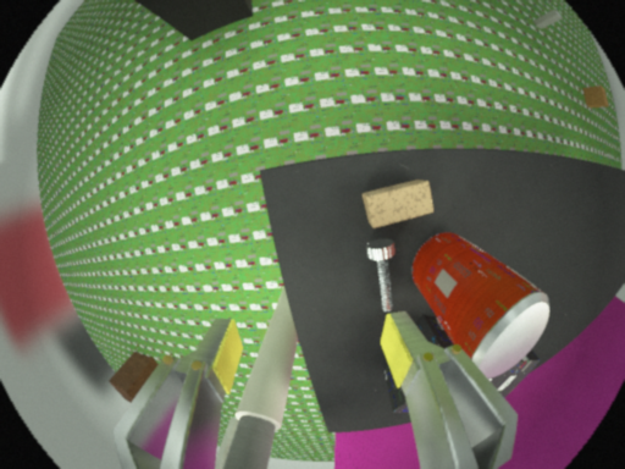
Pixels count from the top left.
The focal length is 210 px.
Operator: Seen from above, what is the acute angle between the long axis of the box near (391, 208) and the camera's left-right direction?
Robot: 17 degrees
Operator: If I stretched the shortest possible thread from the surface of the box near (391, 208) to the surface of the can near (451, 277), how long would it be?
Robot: 1 inch
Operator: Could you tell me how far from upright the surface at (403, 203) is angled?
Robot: 90 degrees
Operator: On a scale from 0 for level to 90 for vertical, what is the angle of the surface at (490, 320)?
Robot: 89 degrees
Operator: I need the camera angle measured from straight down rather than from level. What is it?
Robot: 17 degrees
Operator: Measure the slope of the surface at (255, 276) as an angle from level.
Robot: 0 degrees
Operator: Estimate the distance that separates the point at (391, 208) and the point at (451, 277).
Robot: 3 inches
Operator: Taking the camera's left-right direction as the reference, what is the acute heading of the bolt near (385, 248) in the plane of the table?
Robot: 76 degrees
